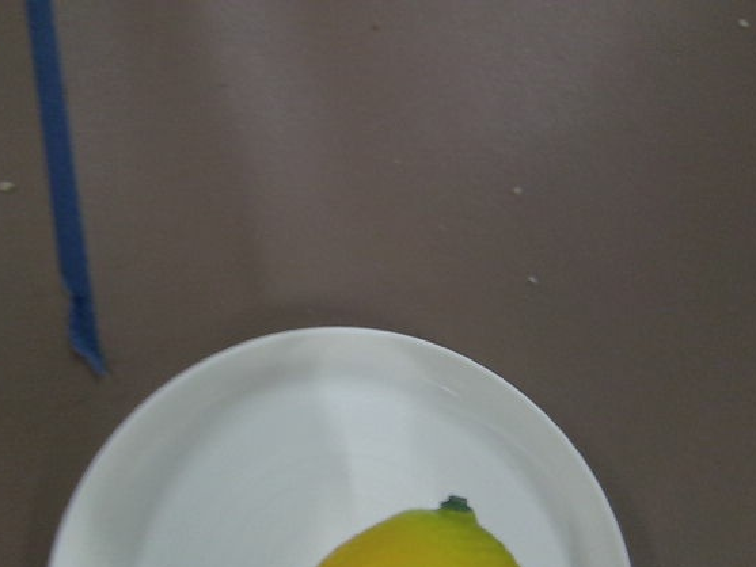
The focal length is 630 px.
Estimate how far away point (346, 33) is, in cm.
25.5
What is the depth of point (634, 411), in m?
0.24
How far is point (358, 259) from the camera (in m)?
0.24
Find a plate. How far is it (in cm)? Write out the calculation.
Pixel: (189, 503)
Opposite edges: (76, 489), (600, 489)
Span in the image = 600 − 76 = 524 px
True span ≈ 18.4 cm
Distance from the camera = focal length × true span / span in the image = 630 × 18.4 / 524 = 22.1 cm
